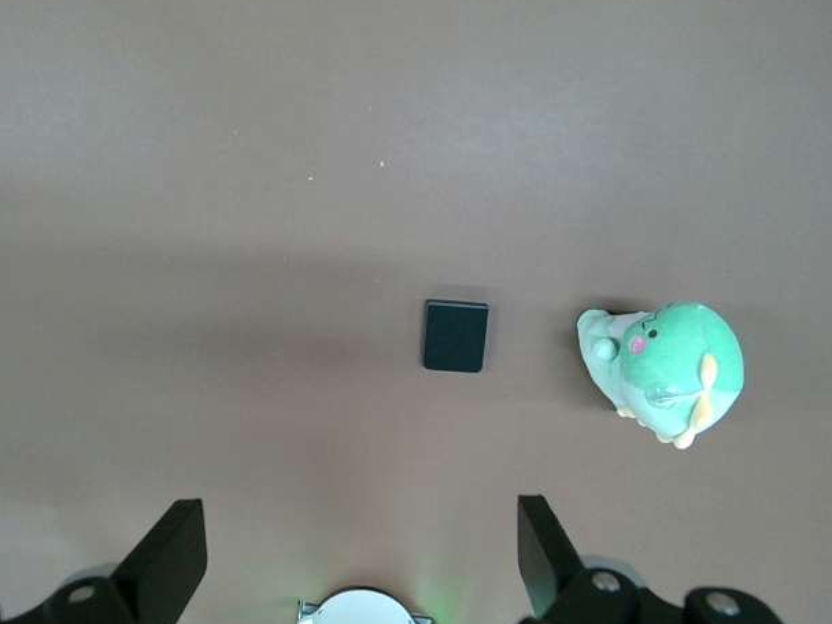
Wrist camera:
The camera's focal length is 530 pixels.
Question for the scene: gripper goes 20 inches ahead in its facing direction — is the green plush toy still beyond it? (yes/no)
no
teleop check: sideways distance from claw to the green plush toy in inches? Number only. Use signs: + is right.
+9.8
